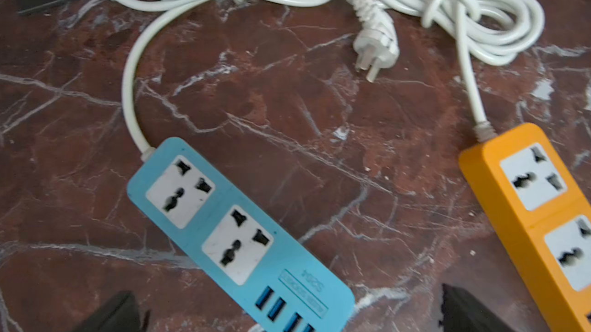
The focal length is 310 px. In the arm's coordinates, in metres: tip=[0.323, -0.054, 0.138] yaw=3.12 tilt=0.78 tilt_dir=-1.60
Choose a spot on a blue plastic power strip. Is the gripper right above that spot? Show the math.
Blue plastic power strip: pixel (293, 296)
Going straight down, the gripper lands at: (288, 271)
Offset right in the image ~ 0.003 m
Offset up in the image ~ -0.013 m
Image right, in the arm's axes = (cos(yaw), sin(yaw)) = (cos(3.12), sin(3.12)) = (-1.000, 0.022)
Image up, in the arm's axes = (-sin(yaw), cos(yaw)) = (-0.022, -1.000)
Move = offset right * image right + offset up * image up = 0.003 * (-1.000, 0.022) + (-0.013) * (-0.022, -1.000) = (-0.003, 0.013) m
Target = tip + move = (0.323, -0.054) + (-0.003, 0.013) = (0.320, -0.041) m
Distance to move = sqrt((-0.003)**2 + 0.013**2) = 0.013 m
Lined up (within 0.02 m)? 0.013 < 0.02, so yes
